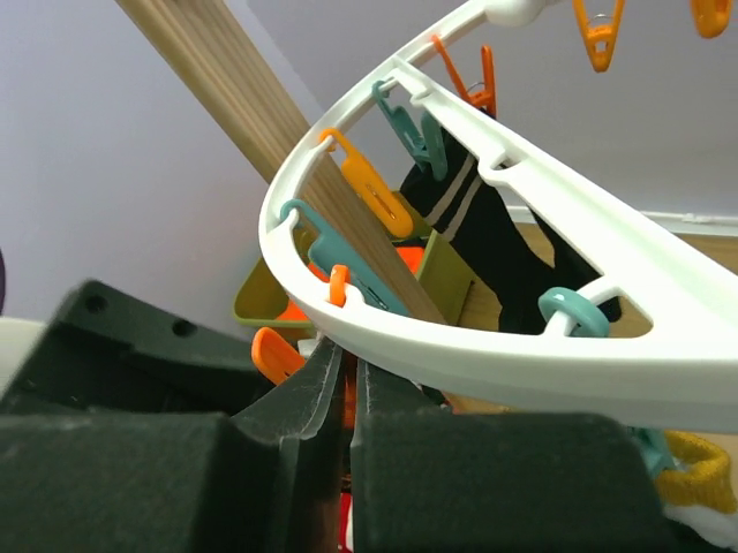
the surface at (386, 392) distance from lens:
9 centimetres
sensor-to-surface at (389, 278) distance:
33 centimetres
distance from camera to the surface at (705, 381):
7 centimetres
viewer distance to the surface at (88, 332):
17 centimetres
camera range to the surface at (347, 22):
72 centimetres
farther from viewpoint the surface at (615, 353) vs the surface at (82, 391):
the surface at (82, 391)
